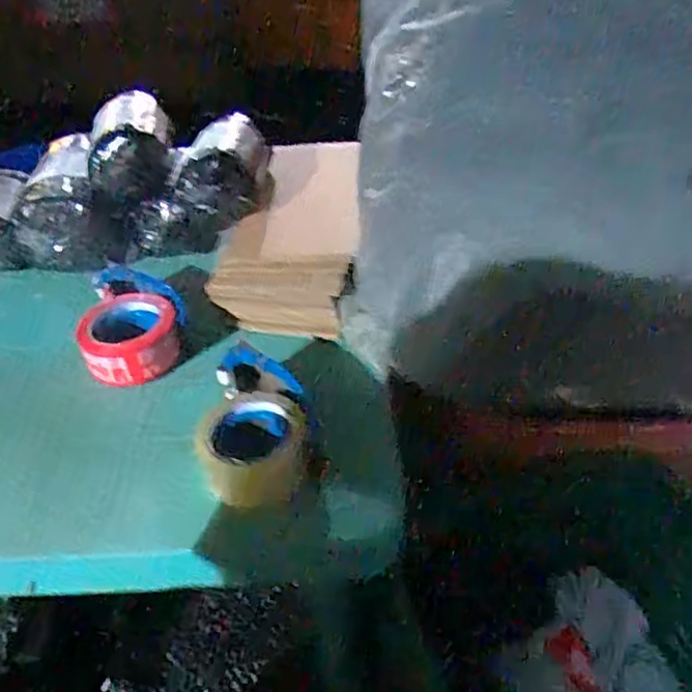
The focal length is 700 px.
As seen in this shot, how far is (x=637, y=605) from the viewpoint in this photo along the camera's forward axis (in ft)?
2.683

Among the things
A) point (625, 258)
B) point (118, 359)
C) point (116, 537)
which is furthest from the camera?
point (625, 258)

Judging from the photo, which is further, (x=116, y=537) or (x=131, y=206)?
(x=131, y=206)

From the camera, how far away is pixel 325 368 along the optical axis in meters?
0.781

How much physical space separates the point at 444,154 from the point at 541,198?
10.5 centimetres

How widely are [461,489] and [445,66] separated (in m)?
0.466

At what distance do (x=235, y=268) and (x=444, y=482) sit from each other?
0.343 meters

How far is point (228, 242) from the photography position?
2.768 feet

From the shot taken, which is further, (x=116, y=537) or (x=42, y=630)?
(x=42, y=630)

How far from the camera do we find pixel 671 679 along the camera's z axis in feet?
2.617

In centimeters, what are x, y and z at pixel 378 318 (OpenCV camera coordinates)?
(3.4, -2.8, 72.2)

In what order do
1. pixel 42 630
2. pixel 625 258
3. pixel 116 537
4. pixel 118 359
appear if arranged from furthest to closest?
pixel 42 630 > pixel 625 258 > pixel 118 359 > pixel 116 537

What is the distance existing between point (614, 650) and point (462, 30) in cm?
71.3

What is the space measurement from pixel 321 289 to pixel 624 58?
1.187 ft

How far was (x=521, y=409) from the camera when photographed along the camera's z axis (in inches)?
29.35

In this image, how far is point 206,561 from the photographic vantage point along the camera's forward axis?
594mm

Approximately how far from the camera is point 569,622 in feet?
2.722

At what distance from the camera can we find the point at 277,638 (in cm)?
88.5

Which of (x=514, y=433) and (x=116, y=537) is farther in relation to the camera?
(x=514, y=433)

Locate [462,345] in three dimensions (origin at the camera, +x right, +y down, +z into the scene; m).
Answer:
(0.117, -0.001, 0.698)

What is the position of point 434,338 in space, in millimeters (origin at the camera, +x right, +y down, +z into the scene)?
(89, -8, 702)

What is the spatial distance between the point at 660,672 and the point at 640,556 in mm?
134

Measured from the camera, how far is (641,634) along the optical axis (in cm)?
81.5
